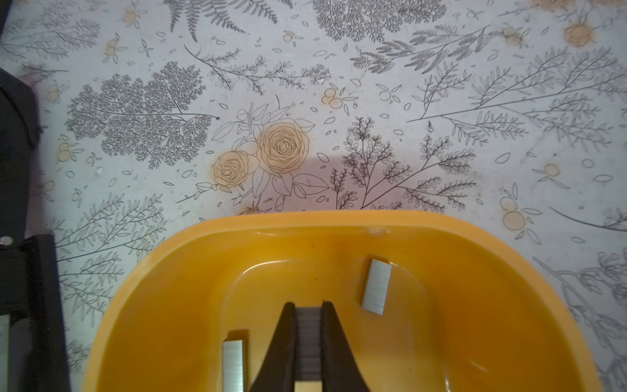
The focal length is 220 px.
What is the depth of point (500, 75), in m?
0.161
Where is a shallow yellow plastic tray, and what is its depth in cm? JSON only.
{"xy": [477, 327], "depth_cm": 10.3}
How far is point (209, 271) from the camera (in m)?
0.116
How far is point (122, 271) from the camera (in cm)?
15.1
